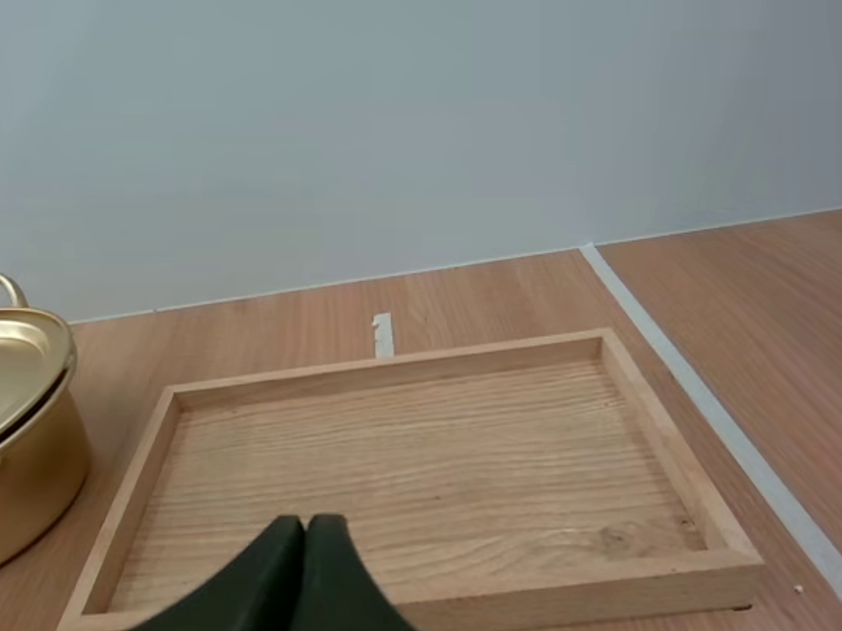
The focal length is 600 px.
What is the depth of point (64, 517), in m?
0.312
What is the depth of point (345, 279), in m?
0.483
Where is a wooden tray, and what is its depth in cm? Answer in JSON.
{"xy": [518, 487], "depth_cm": 27.2}
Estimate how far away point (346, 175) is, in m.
0.431
